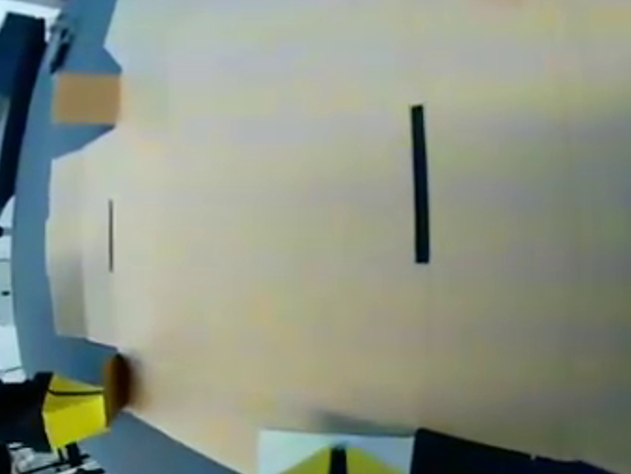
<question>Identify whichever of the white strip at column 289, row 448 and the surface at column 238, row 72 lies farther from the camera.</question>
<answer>The surface at column 238, row 72</answer>
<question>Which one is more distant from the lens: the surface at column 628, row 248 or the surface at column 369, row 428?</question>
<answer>The surface at column 369, row 428</answer>
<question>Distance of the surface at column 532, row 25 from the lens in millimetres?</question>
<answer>83 mm</answer>
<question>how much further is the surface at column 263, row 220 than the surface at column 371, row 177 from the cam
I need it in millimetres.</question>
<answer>25 mm</answer>
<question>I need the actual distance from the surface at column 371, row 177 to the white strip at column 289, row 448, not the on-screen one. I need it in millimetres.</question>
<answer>93 mm</answer>
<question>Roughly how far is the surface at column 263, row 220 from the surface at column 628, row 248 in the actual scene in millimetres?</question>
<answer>111 mm</answer>
